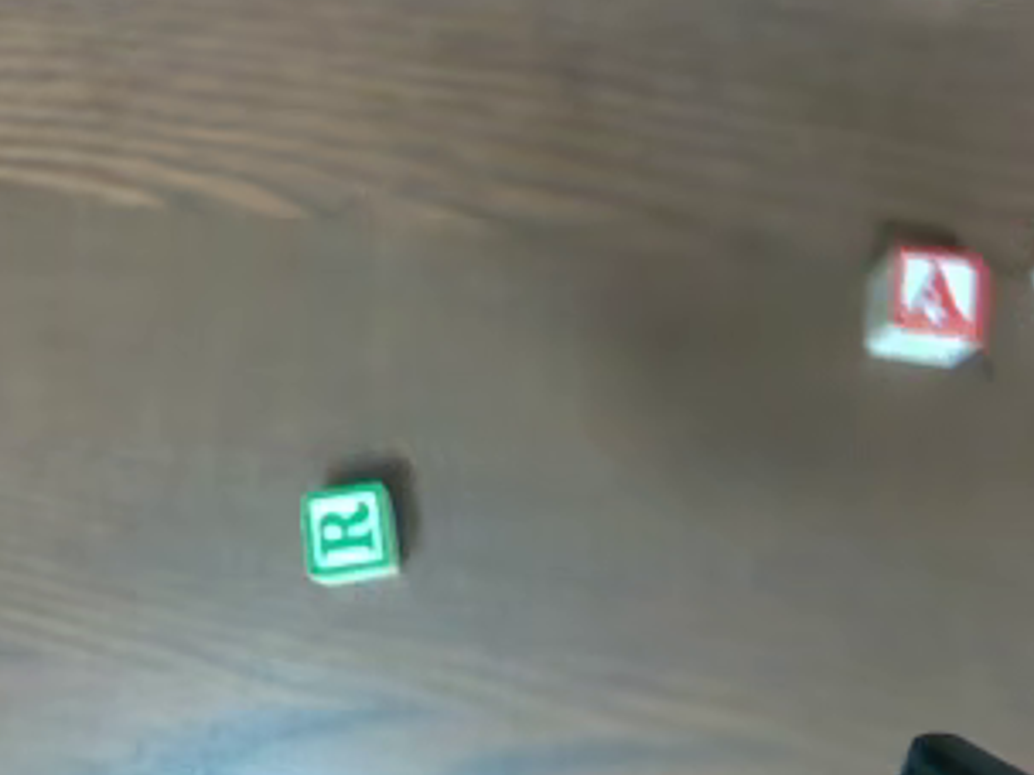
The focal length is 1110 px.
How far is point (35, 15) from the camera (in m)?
0.480
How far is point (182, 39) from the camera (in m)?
0.468
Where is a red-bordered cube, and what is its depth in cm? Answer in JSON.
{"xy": [926, 315], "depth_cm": 37.3}
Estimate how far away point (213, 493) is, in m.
0.421
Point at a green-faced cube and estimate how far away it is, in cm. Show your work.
Pixel: (349, 544)
Edges: (343, 485), (357, 583)
Span in the image = √((357 − 343)² + (583 − 485)²) = 99 px
Real span ≈ 3.4 cm
Depth = focal length × real span / span in the image = 1110 × 3.4 / 99 = 38.1 cm
